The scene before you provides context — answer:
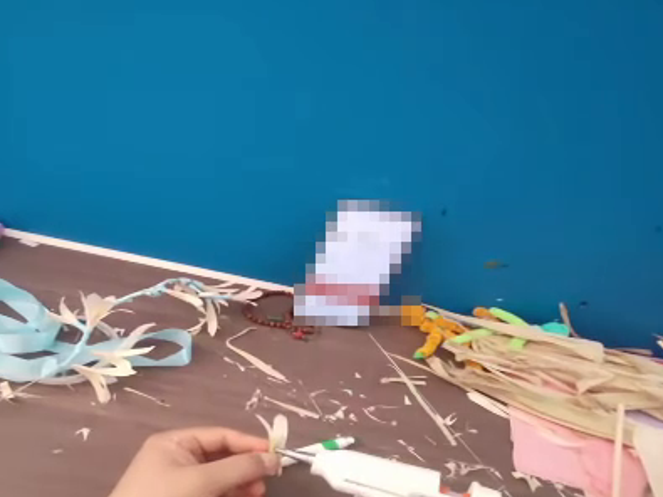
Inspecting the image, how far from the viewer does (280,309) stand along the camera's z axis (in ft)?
1.736

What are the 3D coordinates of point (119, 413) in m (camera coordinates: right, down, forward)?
(-0.155, 0.160, 0.364)

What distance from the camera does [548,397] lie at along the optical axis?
0.494m

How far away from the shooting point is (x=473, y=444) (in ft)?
1.435

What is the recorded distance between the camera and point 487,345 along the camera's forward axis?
534 mm

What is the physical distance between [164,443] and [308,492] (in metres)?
0.143

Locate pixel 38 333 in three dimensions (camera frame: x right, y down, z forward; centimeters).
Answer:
(-23.4, 8.9, 40.2)

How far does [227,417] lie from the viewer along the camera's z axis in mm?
387

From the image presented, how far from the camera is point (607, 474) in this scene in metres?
0.442

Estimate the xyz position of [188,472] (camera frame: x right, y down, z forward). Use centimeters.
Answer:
(-7.5, 15.7, 26.0)

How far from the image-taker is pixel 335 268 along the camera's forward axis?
0.523 metres

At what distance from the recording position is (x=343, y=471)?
282 mm

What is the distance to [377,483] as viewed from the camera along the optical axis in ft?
0.912
